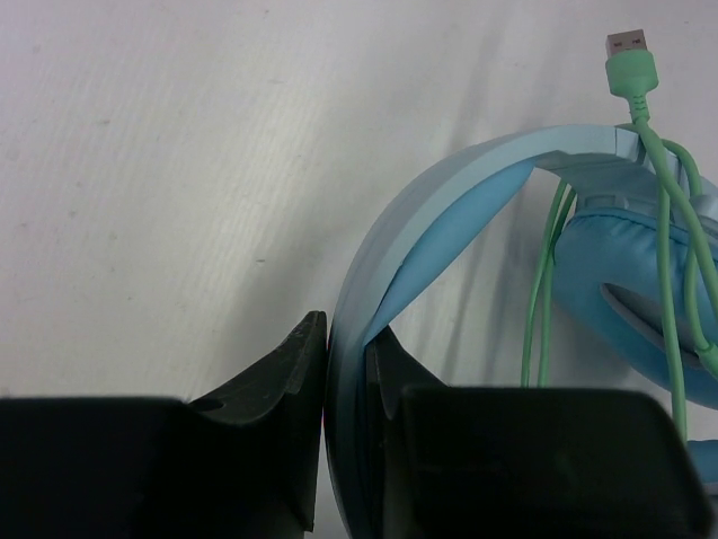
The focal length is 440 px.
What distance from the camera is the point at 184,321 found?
0.20 metres

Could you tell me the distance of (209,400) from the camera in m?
0.07

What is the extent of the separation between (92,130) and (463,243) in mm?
169

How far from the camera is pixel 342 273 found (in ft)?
0.70

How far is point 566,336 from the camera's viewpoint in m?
0.24

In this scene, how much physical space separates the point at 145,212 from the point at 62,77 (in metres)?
0.07

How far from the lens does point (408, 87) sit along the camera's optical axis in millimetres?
223

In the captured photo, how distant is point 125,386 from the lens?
194 mm

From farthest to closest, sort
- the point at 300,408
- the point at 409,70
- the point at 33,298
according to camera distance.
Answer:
1. the point at 409,70
2. the point at 33,298
3. the point at 300,408

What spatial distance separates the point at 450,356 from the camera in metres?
0.23

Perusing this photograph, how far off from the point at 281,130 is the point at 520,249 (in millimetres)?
137

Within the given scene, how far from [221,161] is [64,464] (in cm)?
18.9

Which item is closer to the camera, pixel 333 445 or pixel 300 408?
pixel 300 408

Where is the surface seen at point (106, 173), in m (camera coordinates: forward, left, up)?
(0.194, 0.111, 0.042)

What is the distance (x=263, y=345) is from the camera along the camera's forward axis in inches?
8.14

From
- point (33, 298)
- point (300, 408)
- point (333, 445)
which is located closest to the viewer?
point (300, 408)

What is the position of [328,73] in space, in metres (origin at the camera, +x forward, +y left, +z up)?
(0.214, 0.015, 0.095)

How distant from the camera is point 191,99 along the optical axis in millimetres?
201

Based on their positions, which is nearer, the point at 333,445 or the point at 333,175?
the point at 333,445

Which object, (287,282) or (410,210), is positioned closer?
(410,210)

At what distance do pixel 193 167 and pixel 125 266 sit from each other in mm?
54

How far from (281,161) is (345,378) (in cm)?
12.7

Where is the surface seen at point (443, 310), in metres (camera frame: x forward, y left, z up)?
(0.225, -0.043, -0.021)
